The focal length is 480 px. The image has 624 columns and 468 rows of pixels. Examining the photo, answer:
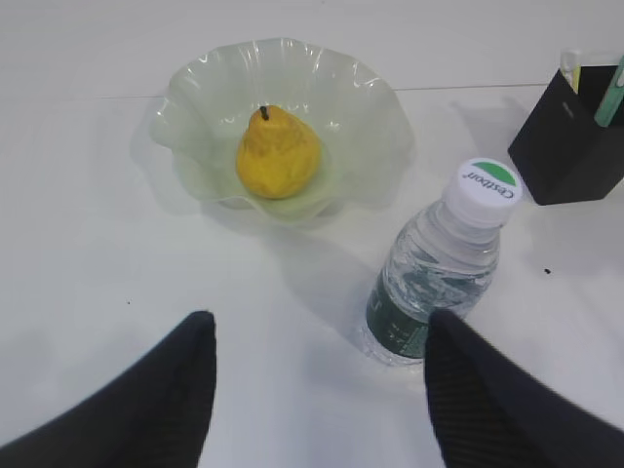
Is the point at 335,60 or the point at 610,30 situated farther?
the point at 610,30

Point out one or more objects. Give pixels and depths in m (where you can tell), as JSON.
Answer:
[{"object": "pale green glass plate", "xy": [375, 117]}, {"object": "yellow pear", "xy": [278, 152], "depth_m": 0.375}, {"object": "water bottle", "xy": [439, 268]}]

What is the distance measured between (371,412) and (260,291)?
0.391ft

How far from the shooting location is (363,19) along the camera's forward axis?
1.979 ft

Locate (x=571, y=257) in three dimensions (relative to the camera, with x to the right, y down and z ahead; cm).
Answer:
(22.7, 3.5, 42.2)

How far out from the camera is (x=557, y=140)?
1.372ft

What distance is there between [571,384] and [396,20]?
1.498ft

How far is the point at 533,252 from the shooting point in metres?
0.422

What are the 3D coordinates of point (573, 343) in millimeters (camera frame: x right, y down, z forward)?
(202, 97, 374)

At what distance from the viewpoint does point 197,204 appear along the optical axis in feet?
1.359

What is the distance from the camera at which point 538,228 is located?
437 mm

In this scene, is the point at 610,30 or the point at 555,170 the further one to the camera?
the point at 610,30

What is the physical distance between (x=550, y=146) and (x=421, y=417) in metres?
0.260

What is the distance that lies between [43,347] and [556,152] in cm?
43.2

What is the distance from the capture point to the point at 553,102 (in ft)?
1.380

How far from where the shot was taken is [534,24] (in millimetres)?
636

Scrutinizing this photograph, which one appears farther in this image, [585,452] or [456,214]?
[456,214]

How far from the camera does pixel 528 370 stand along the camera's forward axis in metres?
0.358
